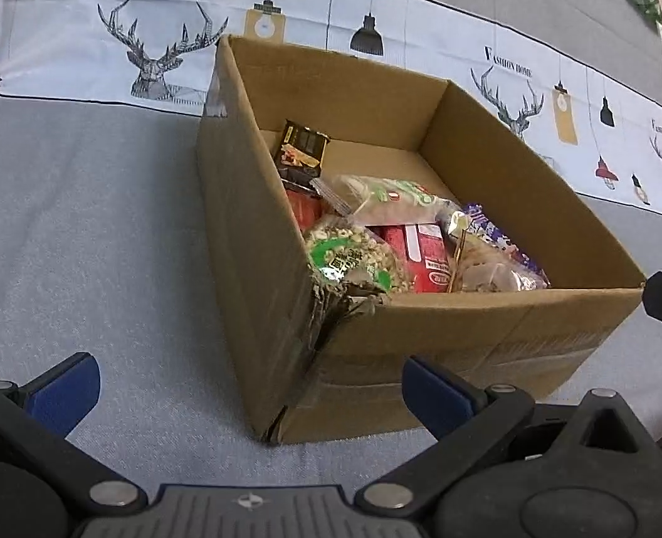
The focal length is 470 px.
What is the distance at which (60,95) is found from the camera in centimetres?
47.0

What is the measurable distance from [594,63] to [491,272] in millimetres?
872

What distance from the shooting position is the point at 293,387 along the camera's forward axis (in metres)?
0.23

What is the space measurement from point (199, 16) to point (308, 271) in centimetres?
56.4

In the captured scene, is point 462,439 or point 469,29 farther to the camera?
point 469,29

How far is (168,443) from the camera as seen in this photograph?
243 millimetres

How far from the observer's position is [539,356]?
11.57 inches

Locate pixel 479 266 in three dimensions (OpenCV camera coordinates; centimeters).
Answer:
(11.6, -0.1, 35.2)

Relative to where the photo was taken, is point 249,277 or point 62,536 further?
point 249,277

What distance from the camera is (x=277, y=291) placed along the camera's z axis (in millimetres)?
224

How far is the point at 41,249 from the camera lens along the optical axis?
30.3cm

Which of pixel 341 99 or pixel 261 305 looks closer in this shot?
pixel 261 305

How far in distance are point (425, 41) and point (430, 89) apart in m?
0.27

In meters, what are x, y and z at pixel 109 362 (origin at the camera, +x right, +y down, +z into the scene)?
(-0.137, 0.060, 0.266)

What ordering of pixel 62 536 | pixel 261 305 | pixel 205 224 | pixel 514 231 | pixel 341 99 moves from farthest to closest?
pixel 341 99 > pixel 514 231 > pixel 205 224 > pixel 261 305 > pixel 62 536

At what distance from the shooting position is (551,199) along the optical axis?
400 millimetres

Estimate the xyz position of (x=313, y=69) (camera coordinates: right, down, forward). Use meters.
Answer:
(-0.014, -0.209, 0.461)

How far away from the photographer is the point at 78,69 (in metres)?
0.53

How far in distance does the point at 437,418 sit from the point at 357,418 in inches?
6.16

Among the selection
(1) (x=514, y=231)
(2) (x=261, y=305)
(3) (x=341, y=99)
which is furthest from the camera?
(3) (x=341, y=99)

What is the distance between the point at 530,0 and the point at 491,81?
0.23m

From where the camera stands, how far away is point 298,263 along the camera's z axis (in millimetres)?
199

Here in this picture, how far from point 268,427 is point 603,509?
0.22m
